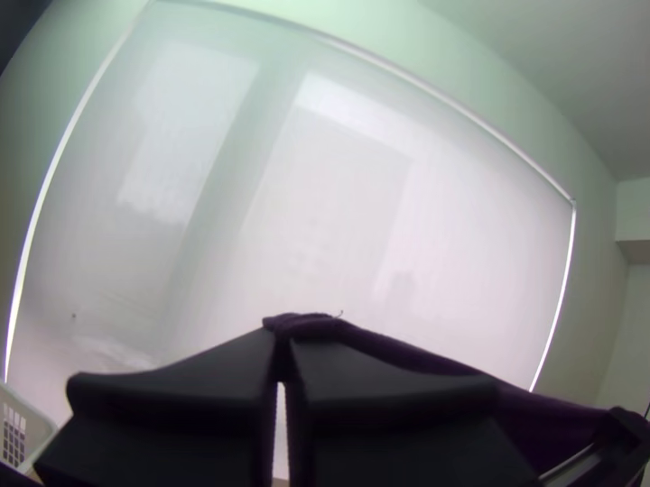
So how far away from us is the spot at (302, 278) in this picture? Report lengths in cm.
About 78.6 cm.
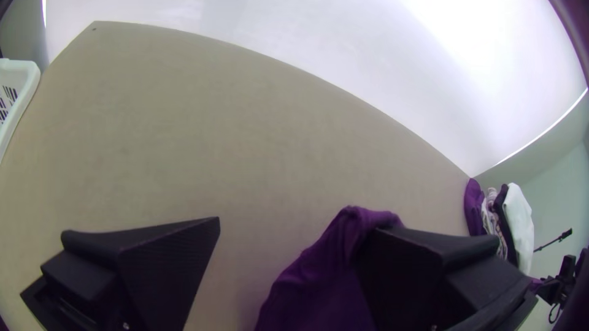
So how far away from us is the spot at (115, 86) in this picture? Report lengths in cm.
About 15.5 cm.
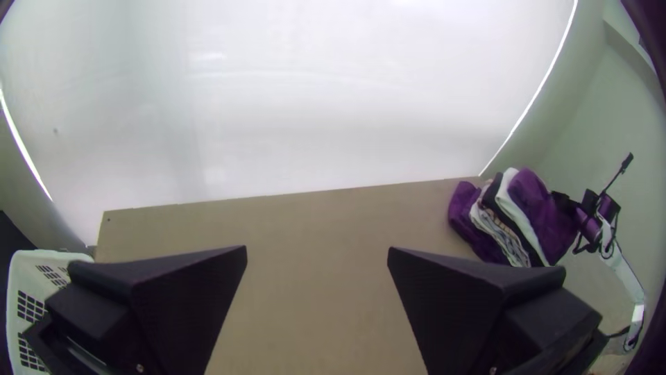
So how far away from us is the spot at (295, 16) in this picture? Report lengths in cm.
About 35.5 cm.
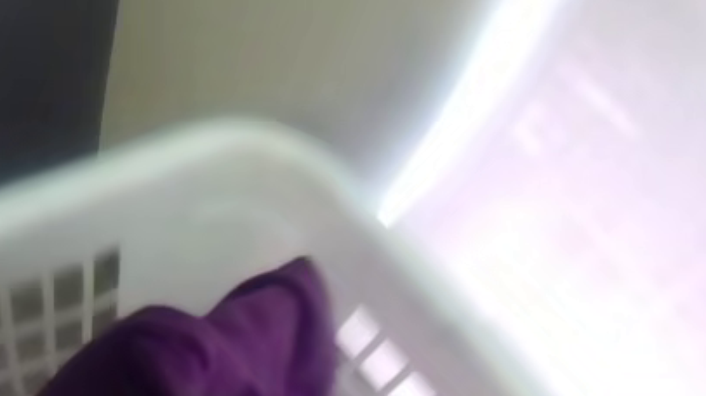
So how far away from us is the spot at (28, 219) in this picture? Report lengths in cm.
About 21.8 cm.
